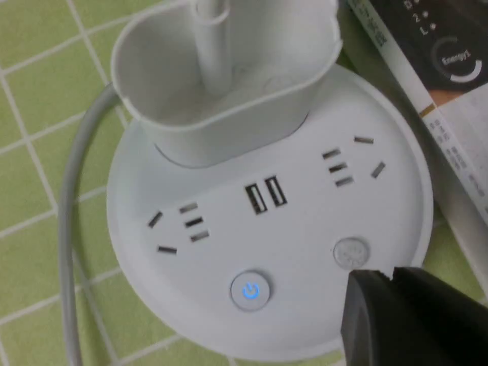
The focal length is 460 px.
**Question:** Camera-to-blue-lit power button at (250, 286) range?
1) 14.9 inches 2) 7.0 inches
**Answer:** 2)

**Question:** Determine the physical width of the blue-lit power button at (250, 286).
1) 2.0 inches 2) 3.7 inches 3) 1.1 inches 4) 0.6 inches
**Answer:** 4)

